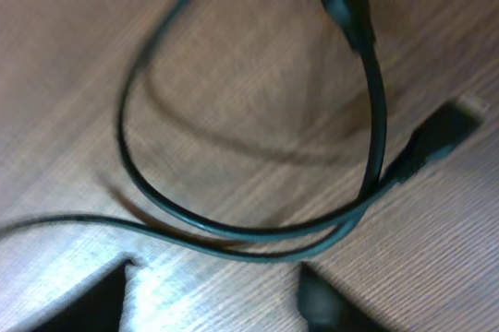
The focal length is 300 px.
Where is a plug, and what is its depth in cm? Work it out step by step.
Location: (452, 124)
Edge pixels: (391, 177), (467, 109)
Size in the image = sqrt((467 - 391)**2 + (177 - 109)**2) = 102 px
Actual size ~ 4.6 cm
Distance = focal length * actual size / size in the image = 300 * 4.6 / 102 = 13.5 cm
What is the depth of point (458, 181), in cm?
14.1
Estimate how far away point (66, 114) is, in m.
0.191
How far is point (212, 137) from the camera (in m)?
0.169
